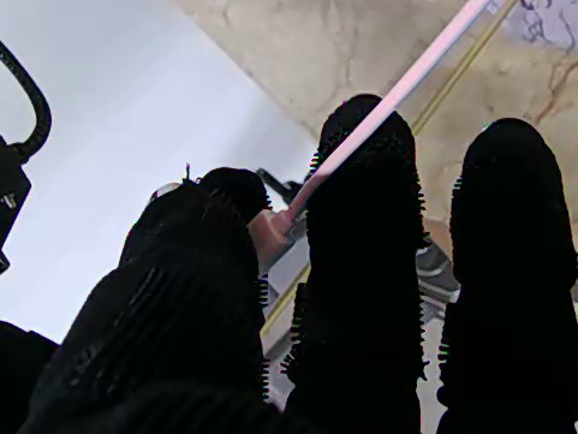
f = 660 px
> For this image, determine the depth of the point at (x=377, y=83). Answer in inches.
22.1 inches
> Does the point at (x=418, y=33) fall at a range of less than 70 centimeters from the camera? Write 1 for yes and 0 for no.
1
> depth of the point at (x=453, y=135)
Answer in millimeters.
546 millimeters
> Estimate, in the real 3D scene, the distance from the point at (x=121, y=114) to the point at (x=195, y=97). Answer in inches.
6.6 inches
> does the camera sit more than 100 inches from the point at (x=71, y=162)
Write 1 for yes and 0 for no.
0
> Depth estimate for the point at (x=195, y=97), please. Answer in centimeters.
154.3 centimeters
